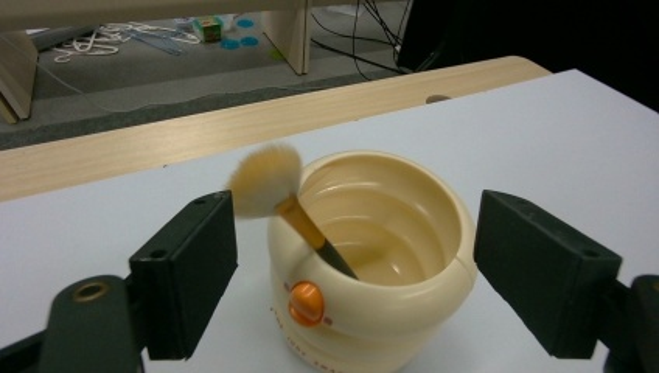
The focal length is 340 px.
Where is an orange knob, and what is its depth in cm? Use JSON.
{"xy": [306, 300], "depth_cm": 13.6}
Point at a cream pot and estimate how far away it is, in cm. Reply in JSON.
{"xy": [373, 264], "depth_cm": 24.0}
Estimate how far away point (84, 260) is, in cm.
23.2
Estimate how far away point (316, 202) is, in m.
0.199
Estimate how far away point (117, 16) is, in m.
1.218
